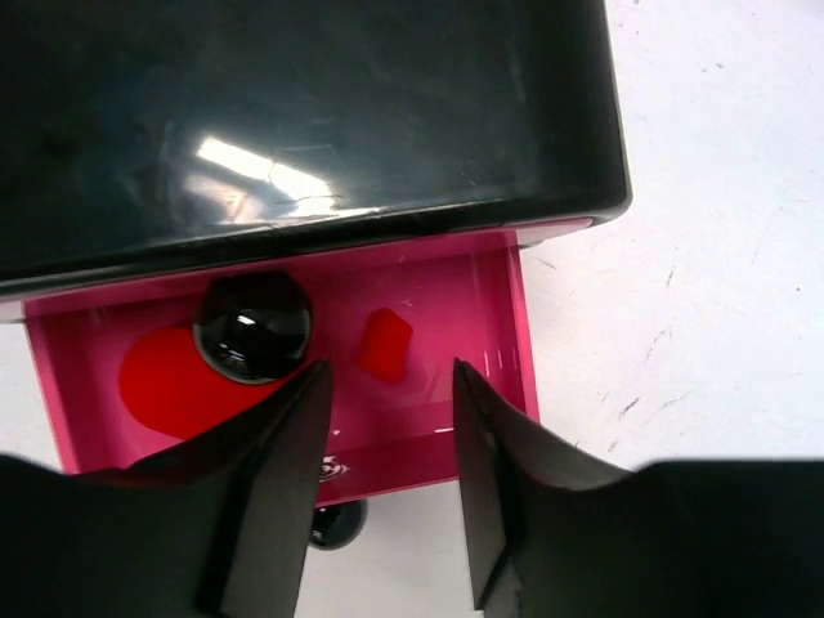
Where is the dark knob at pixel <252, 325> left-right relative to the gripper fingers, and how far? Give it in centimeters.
3.2 left
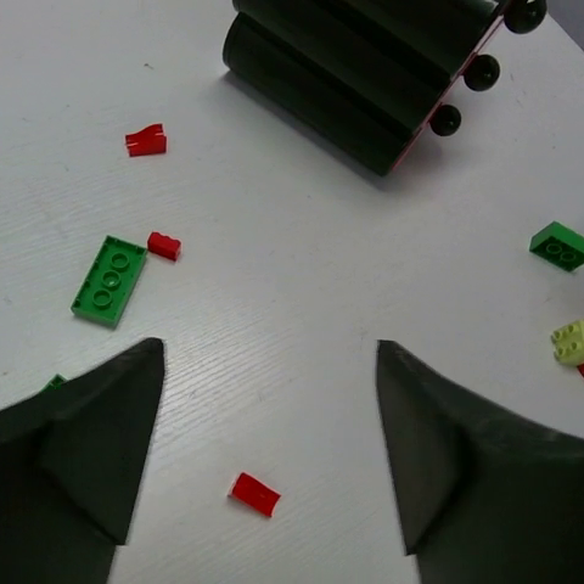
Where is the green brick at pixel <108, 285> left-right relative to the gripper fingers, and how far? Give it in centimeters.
12.3 left
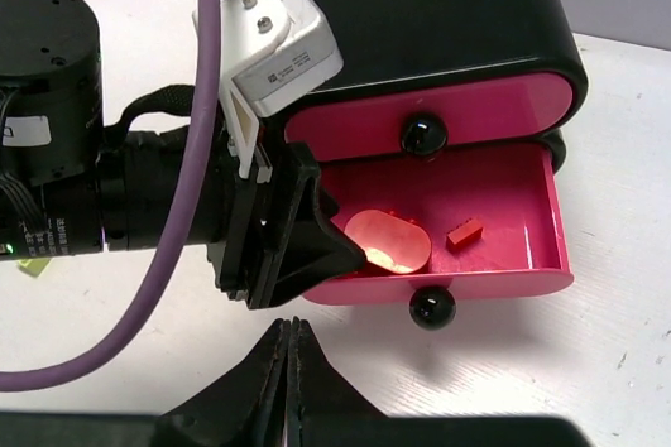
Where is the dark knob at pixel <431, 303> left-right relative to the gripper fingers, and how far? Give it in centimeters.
8.3 right
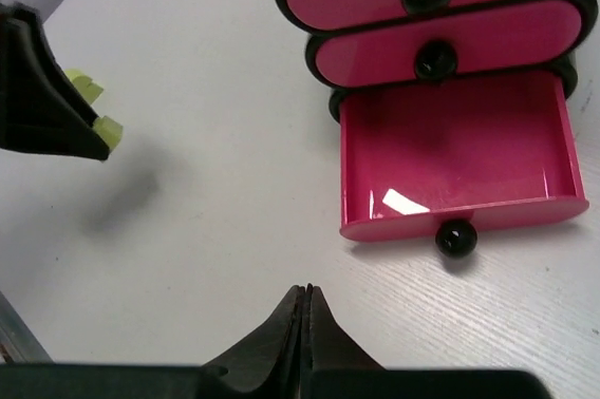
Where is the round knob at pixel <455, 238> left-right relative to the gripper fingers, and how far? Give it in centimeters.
10.1 right
